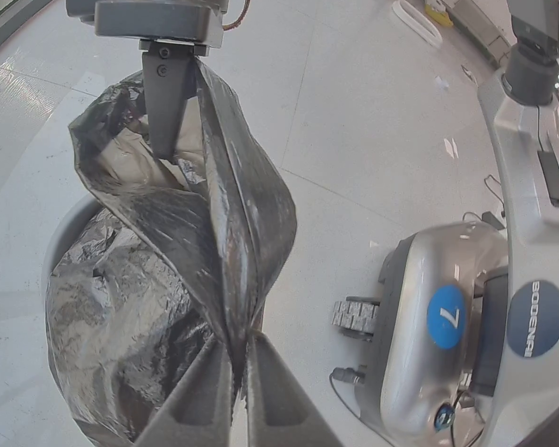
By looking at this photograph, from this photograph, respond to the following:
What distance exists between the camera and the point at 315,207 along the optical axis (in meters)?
0.584

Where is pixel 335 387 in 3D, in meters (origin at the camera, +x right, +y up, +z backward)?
(0.139, -0.369, -0.503)

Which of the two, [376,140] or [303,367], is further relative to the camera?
[376,140]

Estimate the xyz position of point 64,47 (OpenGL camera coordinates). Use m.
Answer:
(-0.516, 0.444, -0.366)

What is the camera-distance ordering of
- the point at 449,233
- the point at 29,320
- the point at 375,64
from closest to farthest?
1. the point at 29,320
2. the point at 449,233
3. the point at 375,64

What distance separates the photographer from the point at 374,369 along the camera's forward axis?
366 millimetres

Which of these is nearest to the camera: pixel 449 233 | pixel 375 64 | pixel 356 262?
pixel 449 233

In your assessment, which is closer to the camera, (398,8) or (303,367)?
(303,367)

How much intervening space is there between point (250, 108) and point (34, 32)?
2.150 ft

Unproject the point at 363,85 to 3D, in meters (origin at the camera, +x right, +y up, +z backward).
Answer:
(0.313, 0.477, -0.789)

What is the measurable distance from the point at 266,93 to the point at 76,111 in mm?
466

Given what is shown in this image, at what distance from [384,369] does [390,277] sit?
16.1cm

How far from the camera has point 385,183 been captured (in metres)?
0.714

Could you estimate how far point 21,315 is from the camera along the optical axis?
0.263m

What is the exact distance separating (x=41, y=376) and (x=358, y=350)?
65.5 cm

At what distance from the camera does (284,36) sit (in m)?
0.687

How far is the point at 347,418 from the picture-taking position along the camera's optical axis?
0.502 m

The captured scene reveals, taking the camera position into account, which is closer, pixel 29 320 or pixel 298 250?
pixel 29 320

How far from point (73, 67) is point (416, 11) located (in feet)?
6.445

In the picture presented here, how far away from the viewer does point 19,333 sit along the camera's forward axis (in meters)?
0.253

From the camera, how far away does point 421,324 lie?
35.4 centimetres

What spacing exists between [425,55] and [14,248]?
6.220 ft

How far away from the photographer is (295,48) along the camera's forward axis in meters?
0.692
